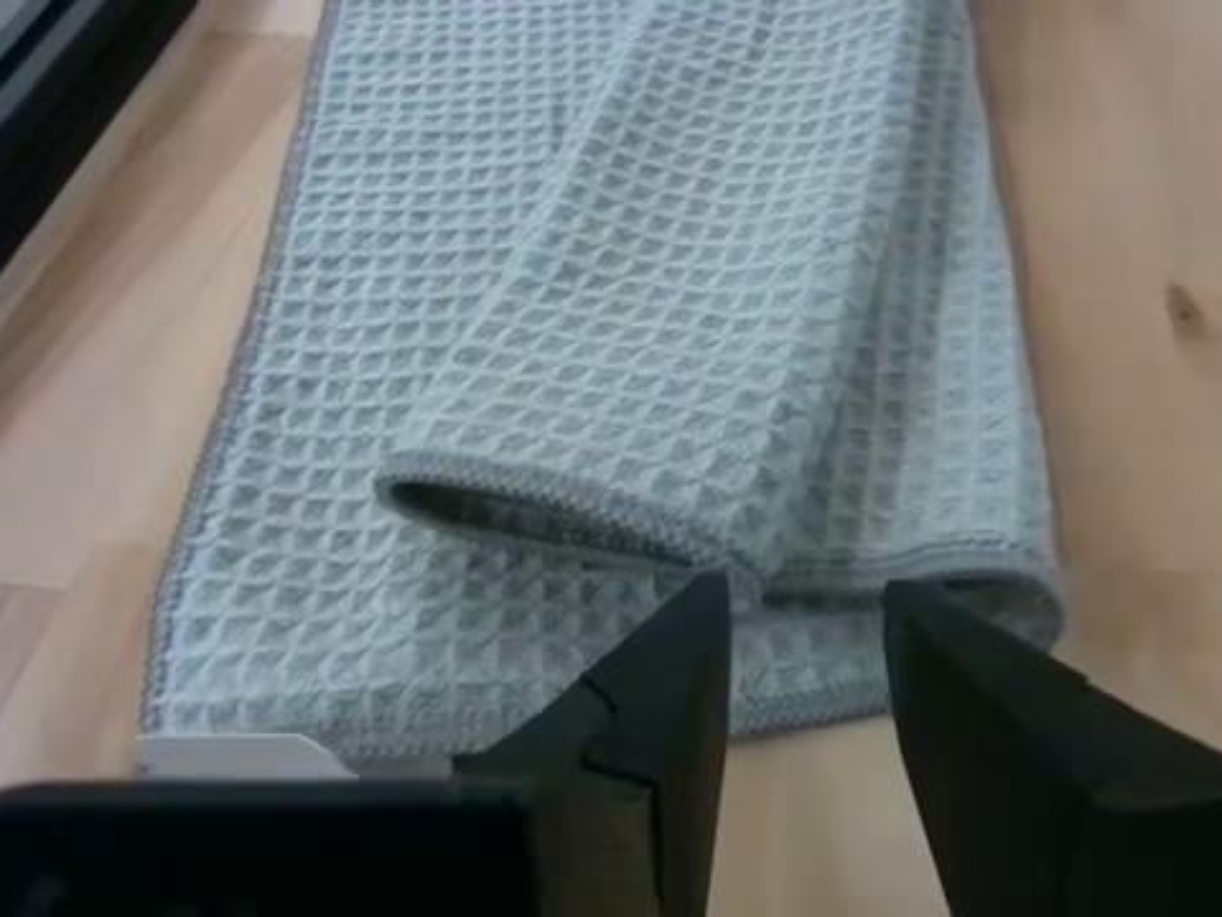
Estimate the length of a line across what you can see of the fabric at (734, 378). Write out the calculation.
Actual size ≈ 16.4 cm
Edge pixels: (232, 378), (1027, 378)
Size in pixels = 1027 - 232 = 795 px
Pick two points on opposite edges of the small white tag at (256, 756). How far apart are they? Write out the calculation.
Actual size ≈ 3.2 cm
Edge pixels: (138, 756), (332, 756)
Size in pixels = 332 - 138 = 194 px
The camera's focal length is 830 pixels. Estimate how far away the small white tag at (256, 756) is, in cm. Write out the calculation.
Depth = focal length × actual size / size in pixels = 830 × 3.2 / 194 = 13.7 cm
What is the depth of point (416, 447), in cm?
13.2
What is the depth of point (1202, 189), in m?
0.213
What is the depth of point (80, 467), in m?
0.163
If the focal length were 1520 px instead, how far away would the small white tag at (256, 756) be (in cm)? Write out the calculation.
Depth = focal length × actual size / size in pixels = 1520 × 3.2 / 194 = 25.1 cm
